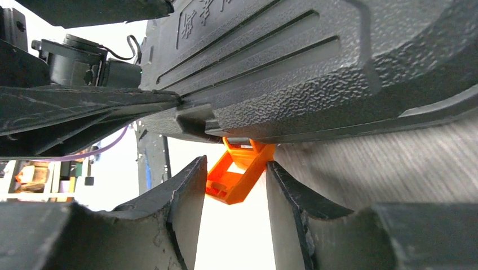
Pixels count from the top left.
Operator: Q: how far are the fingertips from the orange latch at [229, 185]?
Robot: 1.5 cm
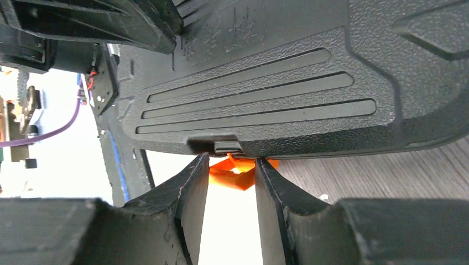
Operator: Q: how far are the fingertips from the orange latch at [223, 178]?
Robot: 1.2 cm
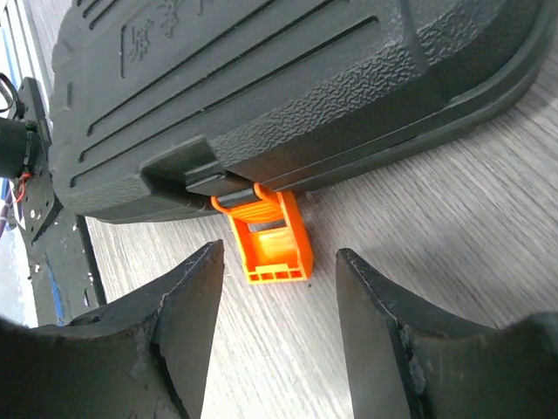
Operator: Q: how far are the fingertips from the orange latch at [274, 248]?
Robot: 3.2 cm
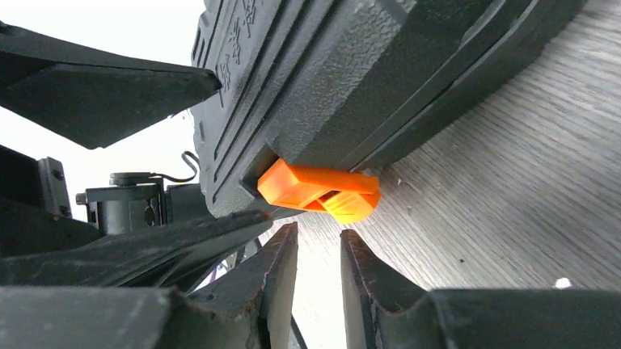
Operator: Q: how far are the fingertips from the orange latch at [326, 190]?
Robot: 1.9 cm
